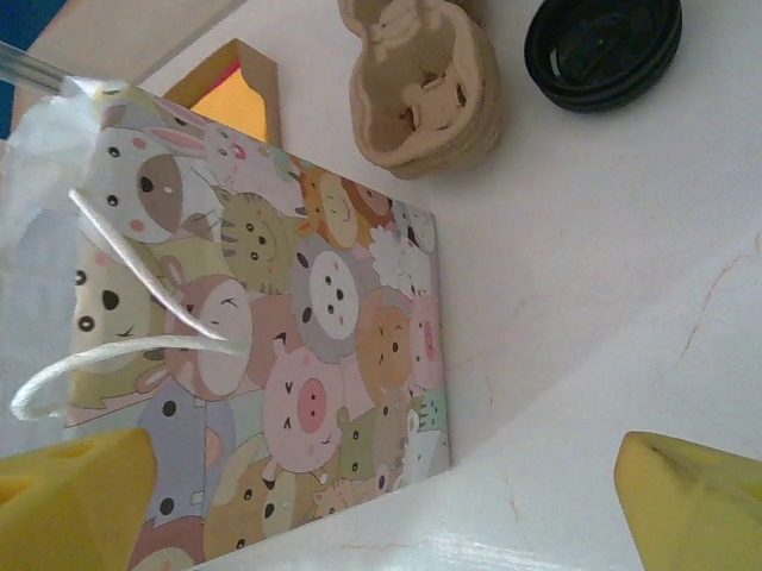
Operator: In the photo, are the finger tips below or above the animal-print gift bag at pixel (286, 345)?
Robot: Below.
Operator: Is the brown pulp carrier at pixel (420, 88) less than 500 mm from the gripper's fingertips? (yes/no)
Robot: Yes.
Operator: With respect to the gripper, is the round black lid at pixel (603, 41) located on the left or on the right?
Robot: Right.
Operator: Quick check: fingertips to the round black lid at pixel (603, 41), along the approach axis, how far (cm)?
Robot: 27.7 cm.
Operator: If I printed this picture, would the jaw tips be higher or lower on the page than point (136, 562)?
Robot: Higher.
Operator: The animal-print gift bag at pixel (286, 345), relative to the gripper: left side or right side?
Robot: Left.
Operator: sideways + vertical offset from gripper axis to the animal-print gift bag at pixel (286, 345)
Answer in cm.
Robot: Left: 4.7 cm / down: 5.5 cm.
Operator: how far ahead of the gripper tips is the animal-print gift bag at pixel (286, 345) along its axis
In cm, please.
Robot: 12.0 cm.
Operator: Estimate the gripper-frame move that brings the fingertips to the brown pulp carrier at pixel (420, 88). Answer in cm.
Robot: Right: 2.9 cm / up: 4.6 cm / forward: 33.1 cm.
